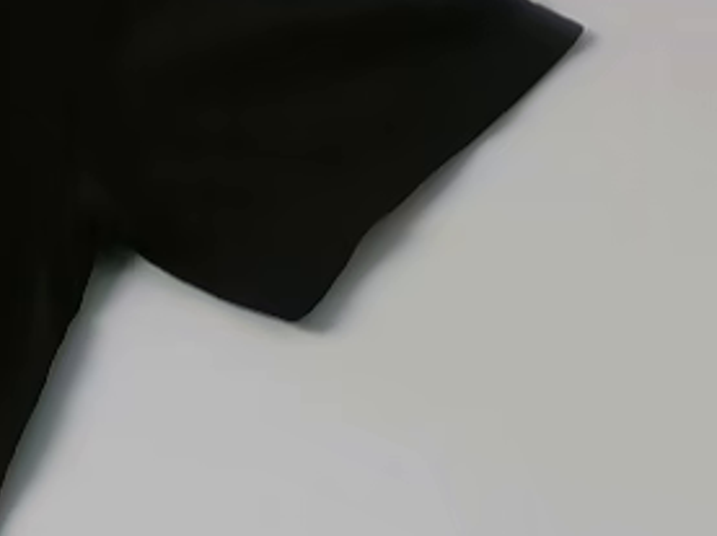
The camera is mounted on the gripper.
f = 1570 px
At what distance from the camera does the spot at pixel (640, 379) appear?
A) 29 centimetres
B) 46 centimetres
B) 46 centimetres
At what distance from the camera does the spot at pixel (19, 348) appear?
A) 28 centimetres
B) 45 centimetres
B) 45 centimetres
At what distance from the camera does the spot at pixel (498, 66) appear?
A) 53 centimetres
B) 288 centimetres
C) 94 centimetres
D) 164 centimetres
A) 53 centimetres
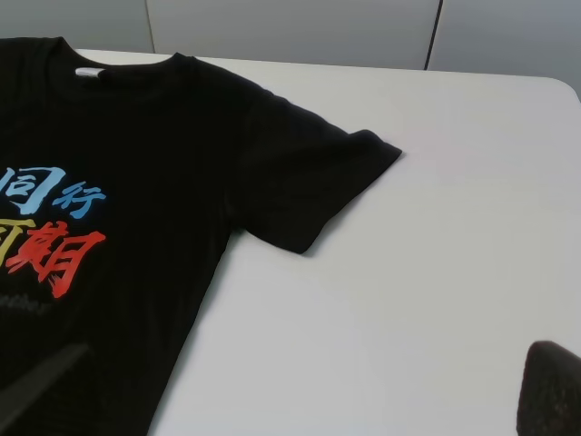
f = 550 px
At what distance from the camera does the spot at pixel (313, 224) appear?
A) 83 centimetres
B) 48 centimetres
B) 48 centimetres
At what distance from the camera does the spot at pixel (216, 363) appear?
A) 40 centimetres
B) 19 centimetres
A) 40 centimetres
At what distance from the camera does the spot at pixel (471, 219) appear?
A) 50 centimetres
B) 19 centimetres
C) 31 centimetres
D) 81 centimetres
A) 50 centimetres
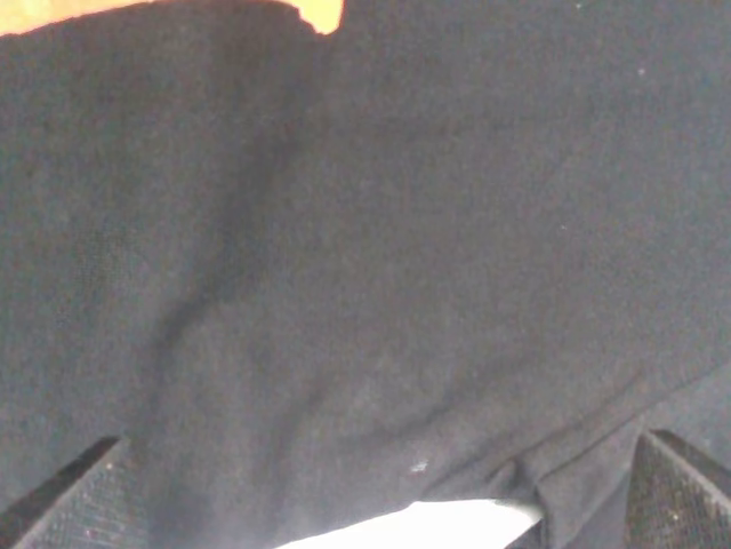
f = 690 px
At what distance from the camera does the spot at pixel (480, 378) appear?
A) 17 centimetres
B) 9 centimetres
A) 17 centimetres
At what distance from the camera does the spot at pixel (472, 297) appear?
A) 17 centimetres
B) 80 centimetres
C) 47 centimetres
D) 28 centimetres
A) 17 centimetres
At what distance from the camera does the spot at pixel (223, 153) appear?
A) 23 centimetres
B) 14 centimetres
B) 14 centimetres
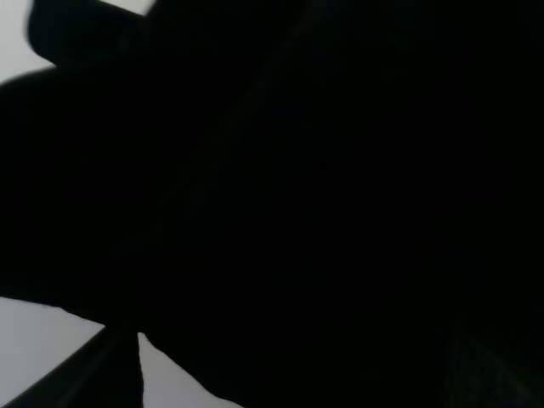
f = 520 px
At what distance from the camera does the spot at pixel (8, 44) appear?
A) 7 centimetres
B) 22 centimetres
C) 10 centimetres
D) 15 centimetres
B) 22 centimetres
At what distance from the camera does the spot at pixel (189, 377) appear?
A) 12 centimetres
B) 21 centimetres
B) 21 centimetres
At what distance from the camera does the spot at pixel (3, 25) appear?
A) 22 centimetres
B) 12 centimetres
A) 22 centimetres
